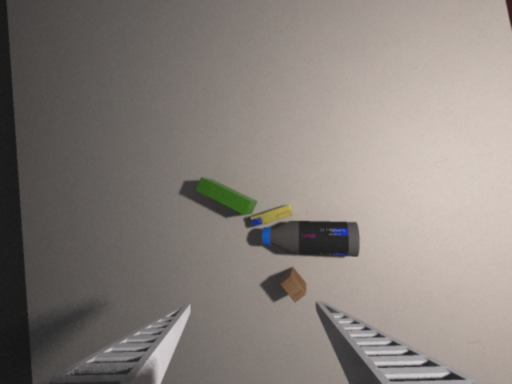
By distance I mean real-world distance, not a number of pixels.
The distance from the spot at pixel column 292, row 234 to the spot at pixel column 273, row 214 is 0.05 m.
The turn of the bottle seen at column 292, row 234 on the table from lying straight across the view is 0 degrees.
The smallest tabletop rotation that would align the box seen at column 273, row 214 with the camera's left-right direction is 18 degrees.
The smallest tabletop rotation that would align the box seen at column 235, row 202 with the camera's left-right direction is 25 degrees.
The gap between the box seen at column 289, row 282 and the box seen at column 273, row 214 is 0.09 m.
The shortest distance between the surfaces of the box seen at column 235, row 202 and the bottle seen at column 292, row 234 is 0.03 m.
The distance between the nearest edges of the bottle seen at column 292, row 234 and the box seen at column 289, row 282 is 0.03 m.
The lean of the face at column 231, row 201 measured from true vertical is 90 degrees.
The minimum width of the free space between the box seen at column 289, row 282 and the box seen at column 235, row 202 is 0.12 m.
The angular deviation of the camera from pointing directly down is 12 degrees.
